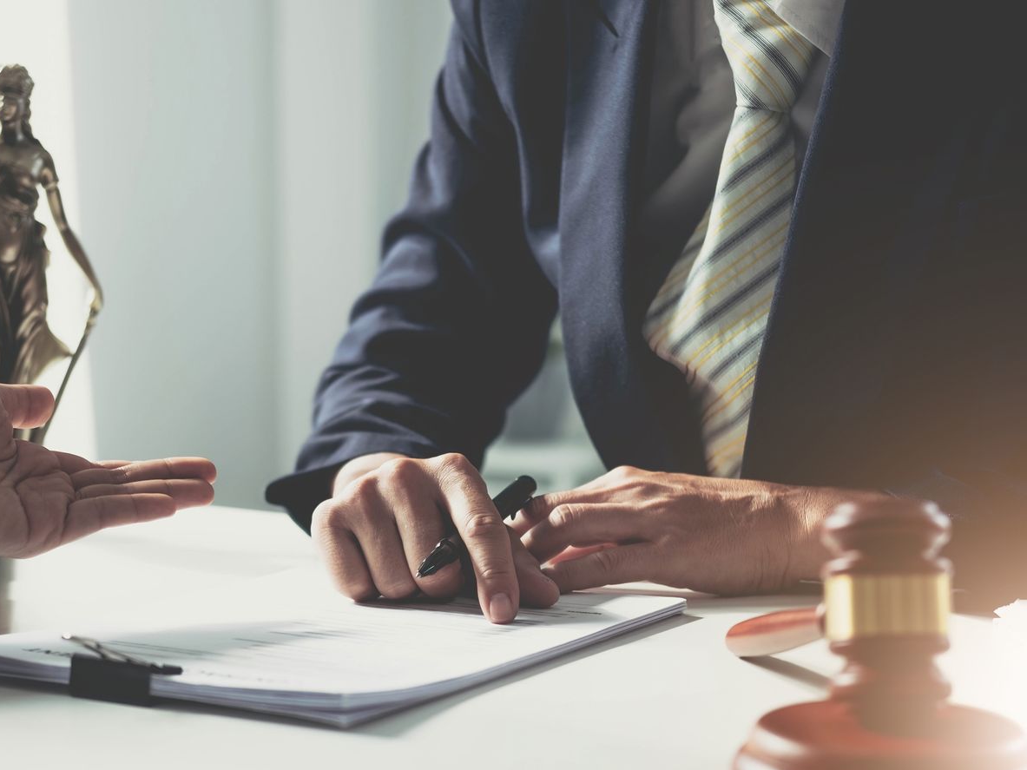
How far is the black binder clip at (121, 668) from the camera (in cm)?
65.9
